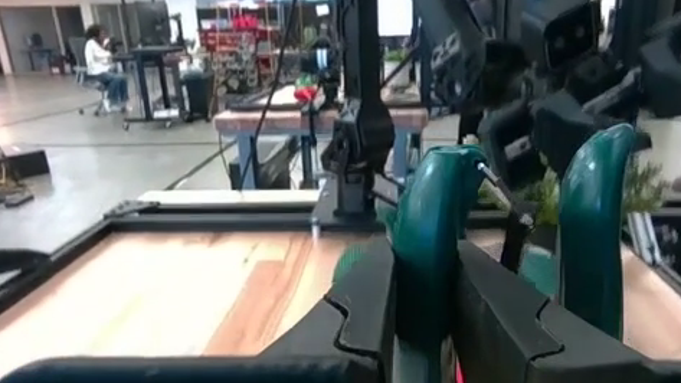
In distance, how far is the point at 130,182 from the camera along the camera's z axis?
388.4cm

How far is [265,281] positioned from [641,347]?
40.2cm

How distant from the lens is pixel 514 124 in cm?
34.5

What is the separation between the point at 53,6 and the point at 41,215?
3.00 metres

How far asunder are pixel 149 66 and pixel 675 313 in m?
5.76

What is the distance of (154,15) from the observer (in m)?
5.03

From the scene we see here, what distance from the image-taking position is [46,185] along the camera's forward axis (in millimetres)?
3902

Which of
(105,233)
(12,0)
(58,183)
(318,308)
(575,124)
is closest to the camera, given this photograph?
(318,308)

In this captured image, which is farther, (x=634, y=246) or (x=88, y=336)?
(x=634, y=246)

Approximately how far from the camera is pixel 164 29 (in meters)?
5.07

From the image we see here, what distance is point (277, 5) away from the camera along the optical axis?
4.90 metres

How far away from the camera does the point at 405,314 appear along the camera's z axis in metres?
0.10

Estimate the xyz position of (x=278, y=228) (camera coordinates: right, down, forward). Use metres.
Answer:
(-0.092, 0.055, 0.715)

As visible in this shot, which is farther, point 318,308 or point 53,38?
point 53,38

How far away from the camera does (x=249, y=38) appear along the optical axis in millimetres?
5006

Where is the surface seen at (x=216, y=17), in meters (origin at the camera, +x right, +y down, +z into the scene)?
(-1.288, -1.822, 4.978)

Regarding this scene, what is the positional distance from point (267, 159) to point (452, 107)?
157.2 cm

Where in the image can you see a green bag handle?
[421, 236]
